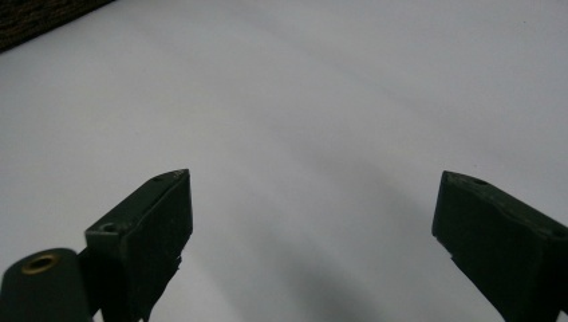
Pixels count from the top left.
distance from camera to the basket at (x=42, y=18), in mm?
About 294 mm from the camera.
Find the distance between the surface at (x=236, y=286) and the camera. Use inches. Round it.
Roughly 6 in from the viewpoint.
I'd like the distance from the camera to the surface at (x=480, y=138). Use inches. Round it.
That's 7 in.
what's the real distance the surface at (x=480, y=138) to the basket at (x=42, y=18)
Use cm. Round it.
Just about 41 cm.
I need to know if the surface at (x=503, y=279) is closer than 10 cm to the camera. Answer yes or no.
Yes
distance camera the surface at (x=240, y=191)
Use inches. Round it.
Roughly 7 in from the viewpoint.
